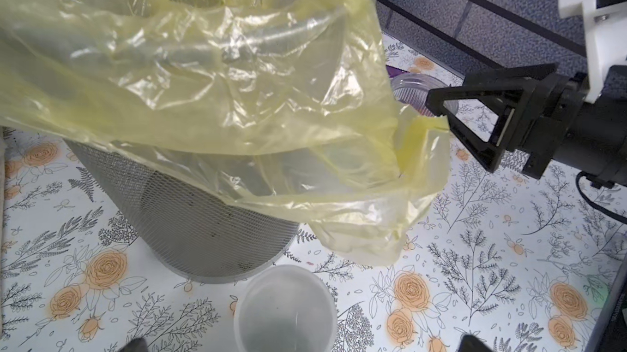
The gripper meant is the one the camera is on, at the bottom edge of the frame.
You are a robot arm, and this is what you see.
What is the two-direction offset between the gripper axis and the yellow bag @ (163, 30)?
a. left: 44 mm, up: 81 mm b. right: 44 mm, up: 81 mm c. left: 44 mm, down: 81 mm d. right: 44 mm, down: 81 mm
a
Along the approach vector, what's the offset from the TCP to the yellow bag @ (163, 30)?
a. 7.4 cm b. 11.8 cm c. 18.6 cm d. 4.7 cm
d
